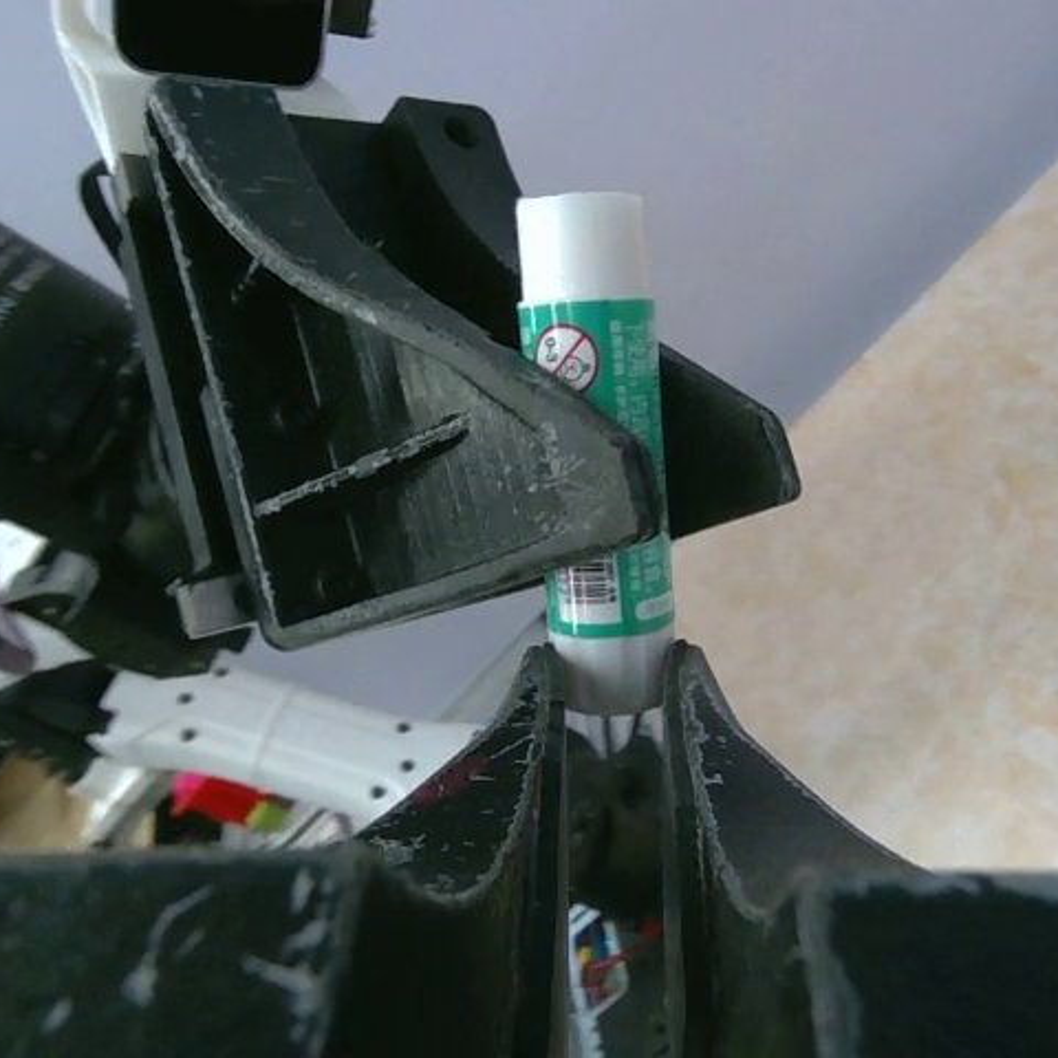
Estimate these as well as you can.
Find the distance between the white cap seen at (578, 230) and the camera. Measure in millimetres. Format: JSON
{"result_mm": 125}
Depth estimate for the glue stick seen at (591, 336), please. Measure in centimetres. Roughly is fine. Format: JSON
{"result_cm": 13}
